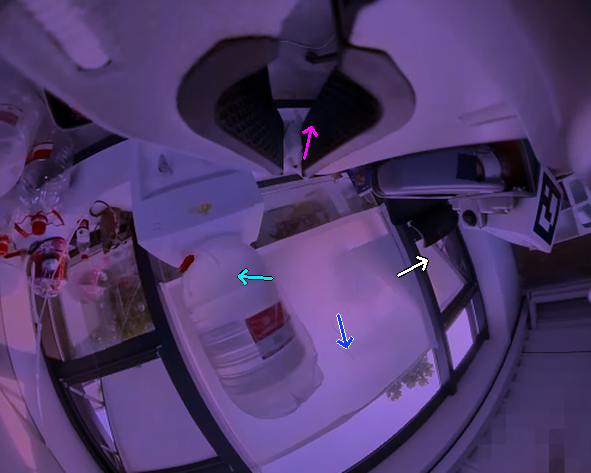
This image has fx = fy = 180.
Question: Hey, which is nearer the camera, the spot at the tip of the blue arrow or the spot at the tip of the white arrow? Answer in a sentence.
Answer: Weighing the spot at the tip of the blue arrow against the spot at the tip of the white arrow for camera distance, the nearer is the spot at the tip of the blue arrow.

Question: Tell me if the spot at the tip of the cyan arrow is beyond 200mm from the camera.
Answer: yes

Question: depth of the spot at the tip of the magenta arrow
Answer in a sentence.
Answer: The spot at the tip of the magenta arrow sits 95mm from the camera.

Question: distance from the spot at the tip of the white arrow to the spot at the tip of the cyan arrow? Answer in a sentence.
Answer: The vector from the spot at the tip of the white arrow to the spot at the tip of the cyan arrow has a length of 1706mm.

